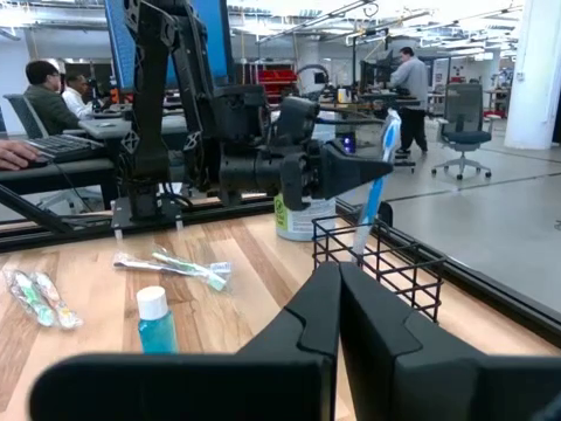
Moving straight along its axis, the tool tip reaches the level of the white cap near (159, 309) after 15 centimeters.
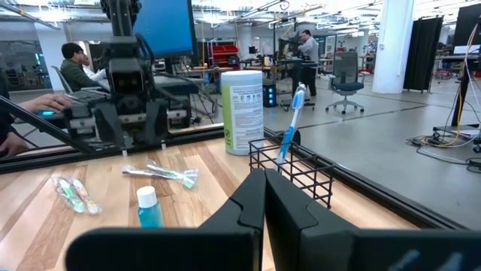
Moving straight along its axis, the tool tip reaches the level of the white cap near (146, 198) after 15 centimeters.
